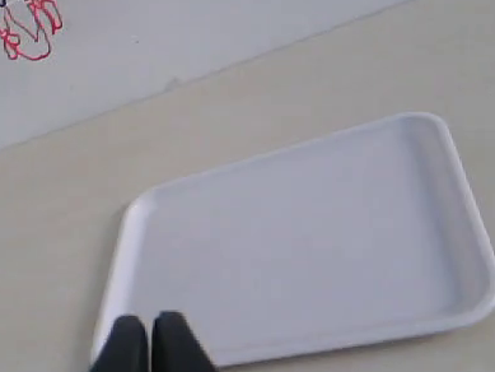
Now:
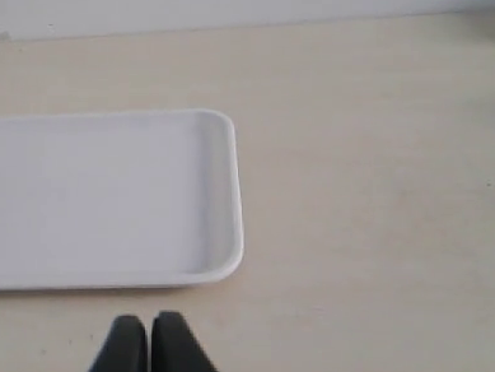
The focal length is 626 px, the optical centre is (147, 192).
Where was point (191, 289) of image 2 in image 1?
[452, 334]
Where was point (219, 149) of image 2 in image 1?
[437, 157]
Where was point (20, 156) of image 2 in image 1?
[228, 209]
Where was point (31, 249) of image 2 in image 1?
[267, 310]
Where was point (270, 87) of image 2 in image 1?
[476, 64]
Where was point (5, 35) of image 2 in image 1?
[178, 81]
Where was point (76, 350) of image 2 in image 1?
out of view
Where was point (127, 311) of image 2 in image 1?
[387, 367]
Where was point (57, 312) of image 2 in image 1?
out of view
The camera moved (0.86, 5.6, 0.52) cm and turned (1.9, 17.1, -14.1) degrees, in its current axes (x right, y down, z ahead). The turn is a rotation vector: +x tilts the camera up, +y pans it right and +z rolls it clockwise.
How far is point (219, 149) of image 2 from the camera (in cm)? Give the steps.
Same point in image 1: (437, 157)
Lens distortion: small
With the camera's turn undone = (437, 157) rotated by (-1.9, -17.1, 14.1) degrees = (231, 224)
Parallax in y = 224 - 149 = 75 px
Pixels from centre = 224 - 192 = 32 px
Depth = (focal length * move down - pixels from centre * move ahead) / parallax = (626 * 5.6 - 32 * 0.52) / 75 = (3505.6 - 16.64) / 75 = 3488.96 / 75 = 46.5 cm
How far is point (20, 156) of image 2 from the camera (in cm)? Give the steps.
Same point in image 1: (228, 209)
Lens distortion: small
With the camera's turn undone = (228, 209) rotated by (-1.9, -17.1, 14.1) degrees = (32, 226)
Parallax in y = 226 - 156 = 70 px
Pixels from centre = 226 - 192 = 34 px
Depth = (focal length * move down - pixels from centre * move ahead) / parallax = (626 * 5.6 - 34 * 0.52) / 70 = (3505.6 - 17.68) / 70 = 3487.92 / 70 = 49.8 cm
